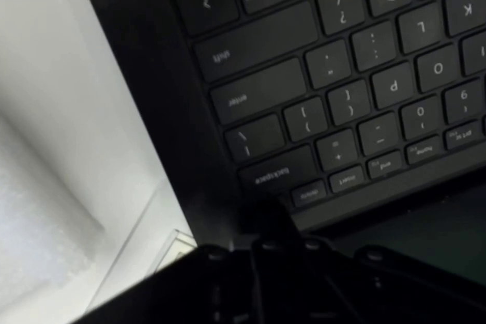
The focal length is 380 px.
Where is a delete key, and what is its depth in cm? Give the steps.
Pixel: (308, 193)
Edges: (292, 200), (325, 187)
Apparent size = sqrt((325 - 292)^2 + (200 - 187)^2) = 35 px
True size: about 1.6 cm
Depth = focal length * true size / apparent size = 380 * 1.6 / 35 = 17.4 cm
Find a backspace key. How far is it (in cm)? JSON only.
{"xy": [276, 171], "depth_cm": 16.4}
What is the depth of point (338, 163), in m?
0.17
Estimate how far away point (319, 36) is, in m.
0.15
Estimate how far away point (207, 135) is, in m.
0.15
